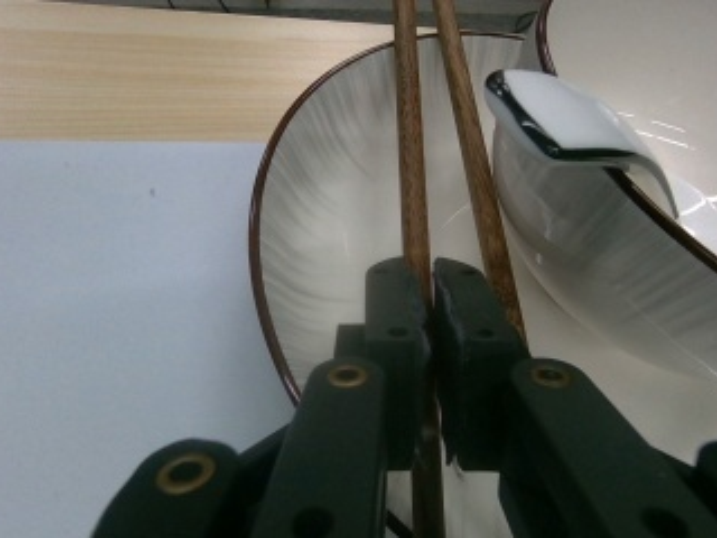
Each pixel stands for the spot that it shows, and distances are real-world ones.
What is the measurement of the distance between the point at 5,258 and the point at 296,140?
0.085m

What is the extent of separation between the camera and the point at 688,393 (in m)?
0.142

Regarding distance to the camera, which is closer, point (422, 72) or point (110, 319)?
point (110, 319)

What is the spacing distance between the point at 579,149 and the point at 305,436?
5.2cm

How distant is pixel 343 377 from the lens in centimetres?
7.2

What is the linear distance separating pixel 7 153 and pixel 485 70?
15.8cm

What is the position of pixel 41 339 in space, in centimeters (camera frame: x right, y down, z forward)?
(-8.0, 1.8, 12.5)

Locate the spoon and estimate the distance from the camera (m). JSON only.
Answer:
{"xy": [559, 110], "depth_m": 0.069}

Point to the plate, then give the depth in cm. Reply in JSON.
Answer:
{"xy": [337, 202], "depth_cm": 14.8}

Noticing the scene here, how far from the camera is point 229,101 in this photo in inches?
8.16

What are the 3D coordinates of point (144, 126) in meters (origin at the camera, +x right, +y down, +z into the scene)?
(-0.084, -0.056, 0.193)

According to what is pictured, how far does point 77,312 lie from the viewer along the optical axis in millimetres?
130

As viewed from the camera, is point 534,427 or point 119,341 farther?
point 119,341

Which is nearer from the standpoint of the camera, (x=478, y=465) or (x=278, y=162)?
(x=478, y=465)

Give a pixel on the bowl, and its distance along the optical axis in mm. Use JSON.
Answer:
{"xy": [706, 144], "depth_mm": 143}

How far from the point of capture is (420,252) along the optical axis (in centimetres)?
10.4

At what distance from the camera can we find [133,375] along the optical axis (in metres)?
0.125

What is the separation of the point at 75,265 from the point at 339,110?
0.288 ft

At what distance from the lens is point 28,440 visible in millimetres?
114

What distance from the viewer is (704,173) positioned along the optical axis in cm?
14.5
